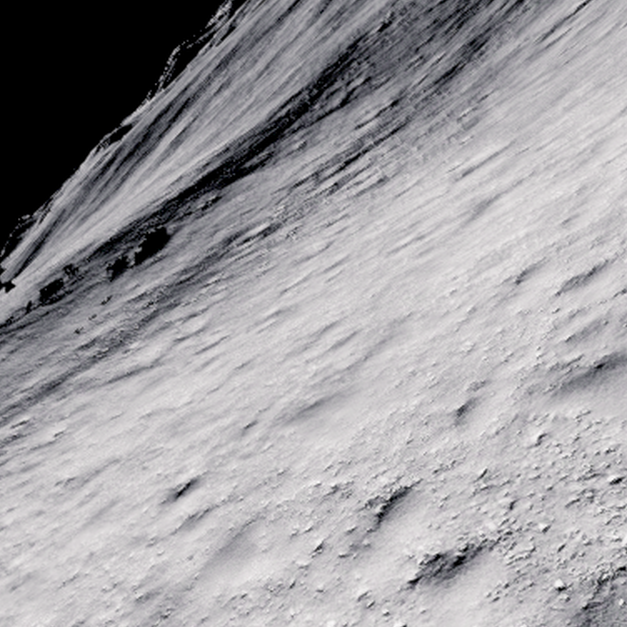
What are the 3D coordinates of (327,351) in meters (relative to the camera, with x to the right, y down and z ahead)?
(0.24, 0.73, 9.77)

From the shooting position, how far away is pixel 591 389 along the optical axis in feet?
16.3

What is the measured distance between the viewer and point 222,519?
6.68 m

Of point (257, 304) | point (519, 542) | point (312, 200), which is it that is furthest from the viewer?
point (312, 200)

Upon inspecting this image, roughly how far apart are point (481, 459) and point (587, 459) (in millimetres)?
942

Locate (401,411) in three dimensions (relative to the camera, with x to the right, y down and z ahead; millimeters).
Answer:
(1076, 1235, 6568)

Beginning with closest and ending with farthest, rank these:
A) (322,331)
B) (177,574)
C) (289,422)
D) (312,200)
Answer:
(177,574), (289,422), (322,331), (312,200)

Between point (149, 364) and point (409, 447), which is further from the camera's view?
point (149, 364)

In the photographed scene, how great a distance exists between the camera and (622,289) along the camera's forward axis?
6.10m

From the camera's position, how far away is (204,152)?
4913 centimetres

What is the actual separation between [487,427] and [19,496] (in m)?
11.7

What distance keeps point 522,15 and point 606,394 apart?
2433cm

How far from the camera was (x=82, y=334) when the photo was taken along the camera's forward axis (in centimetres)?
2472

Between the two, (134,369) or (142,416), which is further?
(134,369)

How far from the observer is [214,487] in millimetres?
7543

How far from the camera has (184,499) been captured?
25.3ft

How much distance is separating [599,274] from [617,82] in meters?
8.55

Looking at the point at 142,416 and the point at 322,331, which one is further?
the point at 142,416

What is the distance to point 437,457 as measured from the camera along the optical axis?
5.34 m

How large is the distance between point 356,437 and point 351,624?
9.03ft

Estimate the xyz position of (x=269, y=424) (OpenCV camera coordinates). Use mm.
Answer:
(-723, 1813, 8416)

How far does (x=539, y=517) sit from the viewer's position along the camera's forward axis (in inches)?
158

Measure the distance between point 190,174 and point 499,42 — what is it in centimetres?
2574
